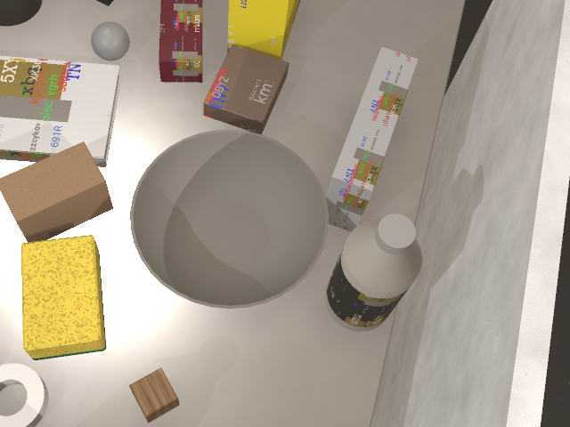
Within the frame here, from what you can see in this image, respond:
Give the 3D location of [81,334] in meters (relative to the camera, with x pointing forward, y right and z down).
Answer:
(0.638, -0.182, 0.108)

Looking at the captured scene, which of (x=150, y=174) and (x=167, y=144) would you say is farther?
(x=167, y=144)

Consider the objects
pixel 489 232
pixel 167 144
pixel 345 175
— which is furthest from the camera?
pixel 167 144

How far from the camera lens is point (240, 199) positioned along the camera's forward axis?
0.749m

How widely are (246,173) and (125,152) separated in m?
0.134

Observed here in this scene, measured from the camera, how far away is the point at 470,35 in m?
1.980

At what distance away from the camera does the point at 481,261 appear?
607mm

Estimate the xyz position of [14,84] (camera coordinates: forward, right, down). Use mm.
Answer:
(767, -291, -140)

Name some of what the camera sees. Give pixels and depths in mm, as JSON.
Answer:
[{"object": "sponge", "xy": [61, 297], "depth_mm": 651}, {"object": "ball", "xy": [109, 41], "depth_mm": 780}, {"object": "box", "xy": [246, 89], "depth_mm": 784}]

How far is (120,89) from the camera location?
0.800 m

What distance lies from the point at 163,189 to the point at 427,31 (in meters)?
0.387

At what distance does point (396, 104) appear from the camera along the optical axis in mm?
708

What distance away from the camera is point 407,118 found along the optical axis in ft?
2.684

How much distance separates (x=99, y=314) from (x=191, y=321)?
0.298 feet

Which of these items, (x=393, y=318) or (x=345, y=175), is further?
(x=393, y=318)

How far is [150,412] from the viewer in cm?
62.1

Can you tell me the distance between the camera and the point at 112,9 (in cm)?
84.7

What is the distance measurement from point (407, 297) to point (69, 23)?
0.532 meters
